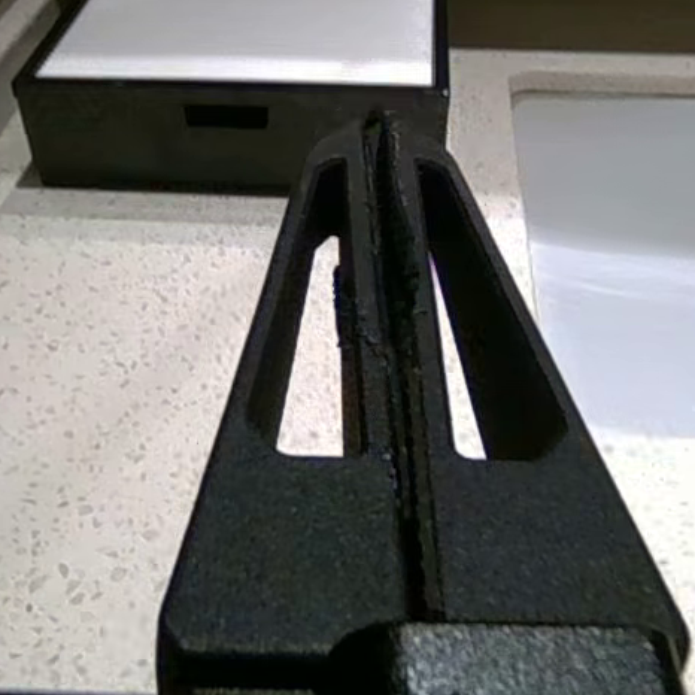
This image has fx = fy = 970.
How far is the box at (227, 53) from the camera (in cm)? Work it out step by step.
Real span ≈ 21.1 cm
Endpoints: (29, 60), (447, 47)
Span in the image = √((447 - 29)² + (60 - 47)²) = 418 px
Distance = focal length · real span / span in the image = 970 · 21.1 / 418 = 49.0 cm
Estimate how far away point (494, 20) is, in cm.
66.4
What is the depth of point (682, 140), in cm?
61.7
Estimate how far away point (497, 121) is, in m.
0.568
